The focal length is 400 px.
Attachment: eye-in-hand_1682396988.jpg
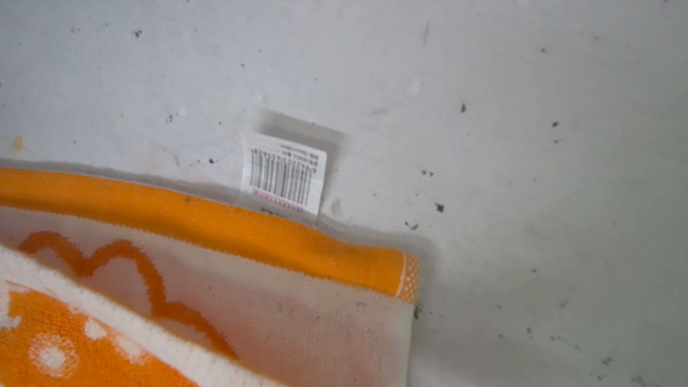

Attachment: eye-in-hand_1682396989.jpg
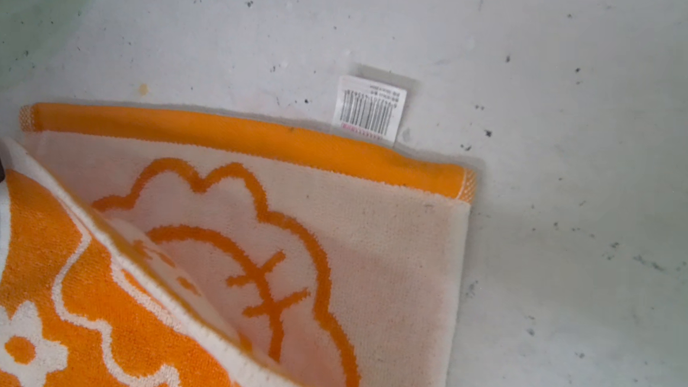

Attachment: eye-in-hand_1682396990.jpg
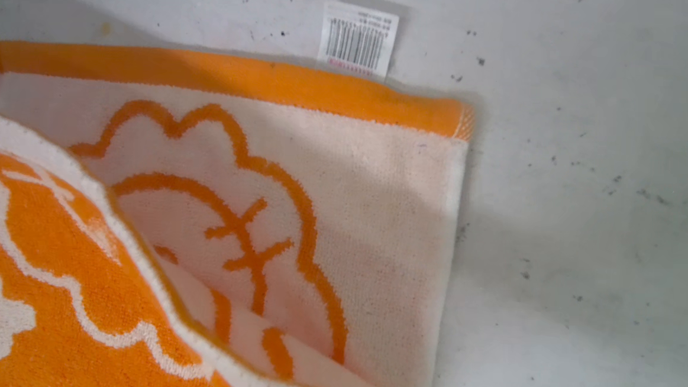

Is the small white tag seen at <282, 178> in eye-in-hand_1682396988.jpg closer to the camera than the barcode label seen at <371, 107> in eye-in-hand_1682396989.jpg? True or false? true
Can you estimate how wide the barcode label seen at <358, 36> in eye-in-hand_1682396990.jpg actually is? 3.1 centimeters
